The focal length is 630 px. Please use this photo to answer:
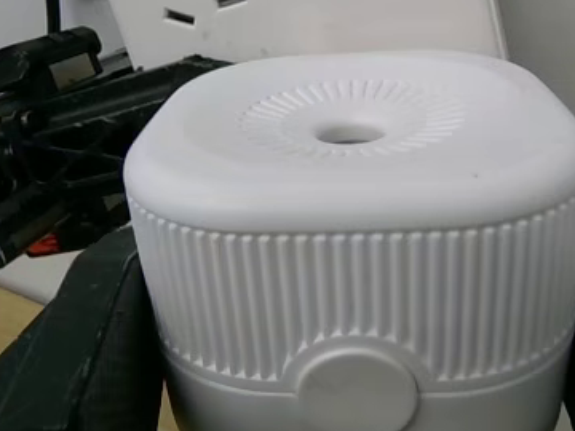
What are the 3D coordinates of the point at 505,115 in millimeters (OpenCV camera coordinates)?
(28, -13, 77)

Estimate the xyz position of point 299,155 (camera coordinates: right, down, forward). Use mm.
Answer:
(1, -7, 71)

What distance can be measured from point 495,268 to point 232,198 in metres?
0.028

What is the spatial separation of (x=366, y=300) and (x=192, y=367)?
2.4cm

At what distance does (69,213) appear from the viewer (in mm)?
179

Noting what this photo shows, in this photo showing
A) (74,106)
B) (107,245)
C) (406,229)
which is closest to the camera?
(406,229)

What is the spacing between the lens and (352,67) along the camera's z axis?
10.3 centimetres

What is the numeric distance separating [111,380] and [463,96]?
2.35 inches

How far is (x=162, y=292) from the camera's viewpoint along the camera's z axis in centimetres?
7.4

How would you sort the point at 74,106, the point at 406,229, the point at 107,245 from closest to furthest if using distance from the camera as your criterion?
the point at 406,229 < the point at 107,245 < the point at 74,106

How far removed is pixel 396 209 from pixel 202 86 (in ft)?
0.163

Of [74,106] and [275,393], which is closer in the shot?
[275,393]

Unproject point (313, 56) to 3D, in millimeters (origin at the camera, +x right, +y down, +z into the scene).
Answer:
(5, -28, 109)

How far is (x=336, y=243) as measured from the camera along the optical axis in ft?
0.209

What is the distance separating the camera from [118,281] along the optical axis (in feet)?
0.249

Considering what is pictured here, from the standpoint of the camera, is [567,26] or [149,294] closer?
[149,294]

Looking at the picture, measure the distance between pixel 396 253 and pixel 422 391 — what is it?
17 millimetres

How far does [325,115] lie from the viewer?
0.288 ft

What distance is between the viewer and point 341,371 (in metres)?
0.068

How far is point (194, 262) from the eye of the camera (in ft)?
0.225

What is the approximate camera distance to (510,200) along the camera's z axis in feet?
0.206

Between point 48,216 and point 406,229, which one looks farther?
point 48,216
